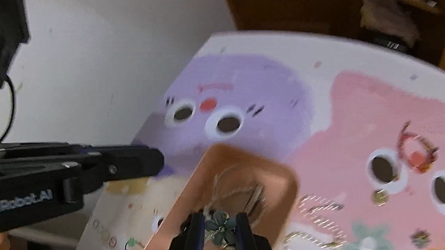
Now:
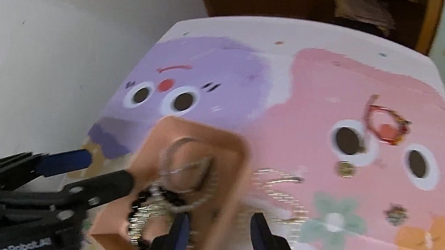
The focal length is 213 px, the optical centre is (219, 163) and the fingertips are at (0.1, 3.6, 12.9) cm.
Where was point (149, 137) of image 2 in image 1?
[200, 163]
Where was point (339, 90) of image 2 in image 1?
[375, 117]
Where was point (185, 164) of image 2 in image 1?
[236, 191]
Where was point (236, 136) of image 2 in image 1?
[282, 164]
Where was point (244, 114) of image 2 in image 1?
[289, 141]
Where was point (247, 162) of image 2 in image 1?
[292, 190]
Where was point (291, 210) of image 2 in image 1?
[332, 234]
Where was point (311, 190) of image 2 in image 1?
[349, 216]
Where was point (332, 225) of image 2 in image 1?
[366, 248]
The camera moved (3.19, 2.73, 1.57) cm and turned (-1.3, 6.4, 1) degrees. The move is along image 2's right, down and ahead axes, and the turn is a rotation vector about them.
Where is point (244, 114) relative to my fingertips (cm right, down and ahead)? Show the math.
In image 1: (289, 141)
Lens distortion: small
Without the rotation = (289, 141) rotated by (1.3, -6.4, -1) degrees = (263, 136)
Parallax in y = 136 − 114 = 22 px
Pixels from centre = 136 − 163 = -27 px
Depth = (focal length × move down − pixels from centre × move ahead) / parallax = (213 × 2.73 − (-27) × 1.57) / 22 = (581.49 − (-42.39)) / 22 = 623.88 / 22 = 28.4 cm
Right of the camera ≈ 3.5 cm
Down from the camera ≈ -6.7 cm
Offset = (right, down, depth) − fingertips = (3.5, -6.7, 28.4) − (0.1, 3.6, 12.9) = (3.4, -10.3, 15.5) cm
Would closing now pinch that exact spot? no
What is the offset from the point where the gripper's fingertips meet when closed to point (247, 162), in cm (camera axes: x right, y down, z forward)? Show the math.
In image 1: (292, 190)
Lens distortion: too large to triangulate
Depth ≈ 20.2 cm
Right of the camera = (x − centre x) × depth / focal length = (247 − 219) × 20.2 / 213 = 2.7 cm
Down from the camera = (y − centre y) × depth / focal length = (162 − 163) × 20.2 / 213 = -0.1 cm
Offset = (right, down, depth) − fingertips = (2.7, -0.1, 20.2) − (0.1, 3.6, 12.9) = (2.6, -3.7, 7.3) cm
Would closing now pinch that exact spot? no
